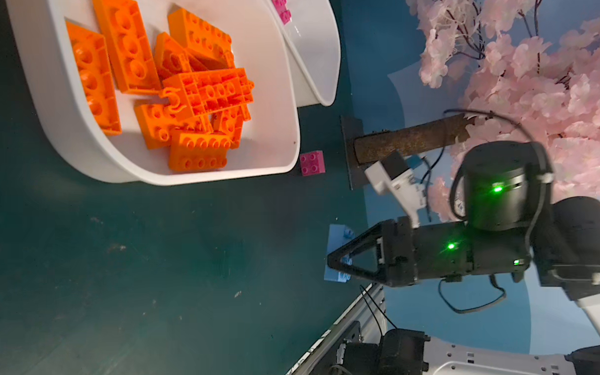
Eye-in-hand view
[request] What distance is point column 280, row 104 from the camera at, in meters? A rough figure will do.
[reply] Close to 0.39 meters.
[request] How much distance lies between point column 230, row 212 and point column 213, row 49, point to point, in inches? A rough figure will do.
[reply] ~6 inches
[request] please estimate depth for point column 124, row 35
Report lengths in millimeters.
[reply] It's about 271 millimeters away.
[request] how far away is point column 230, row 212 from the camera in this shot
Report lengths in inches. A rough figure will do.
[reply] It's roughly 14 inches from the lens.
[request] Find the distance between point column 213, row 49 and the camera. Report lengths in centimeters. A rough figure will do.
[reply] The depth is 34 centimeters.
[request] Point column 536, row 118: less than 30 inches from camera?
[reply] yes
